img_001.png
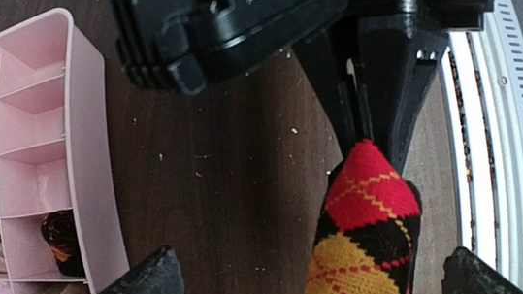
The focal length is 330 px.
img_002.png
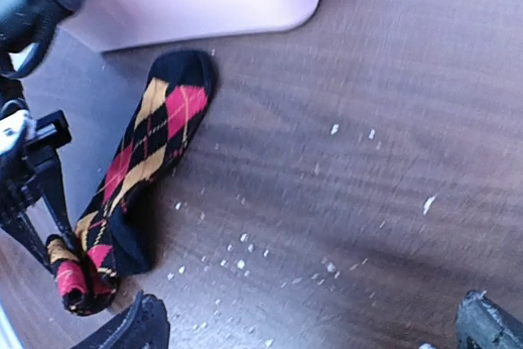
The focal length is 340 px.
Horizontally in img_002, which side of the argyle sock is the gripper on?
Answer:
right
